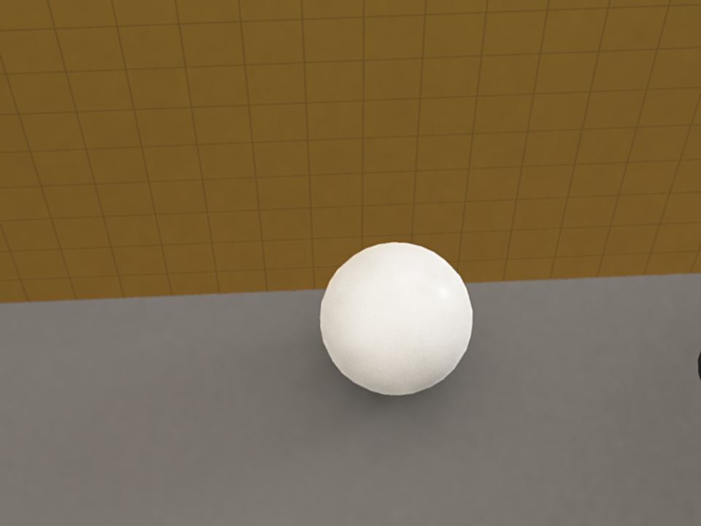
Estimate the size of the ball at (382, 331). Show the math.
Real size ≈ 6.0 cm
Edge pixels: (342, 372), (449, 265)
Apparent size = √((449 - 342)² + (372 - 265)²) = 151 px
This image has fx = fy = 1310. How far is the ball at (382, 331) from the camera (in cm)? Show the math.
Distance = focal length · real size / apparent size = 1310 · 6.0 / 151 = 52.1 cm
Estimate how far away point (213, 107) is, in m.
1.001
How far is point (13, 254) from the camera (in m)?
1.141
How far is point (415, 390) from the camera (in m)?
0.521
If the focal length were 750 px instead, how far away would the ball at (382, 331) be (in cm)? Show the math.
Distance = focal length · real size / apparent size = 750 · 6.0 / 151 = 29.8 cm
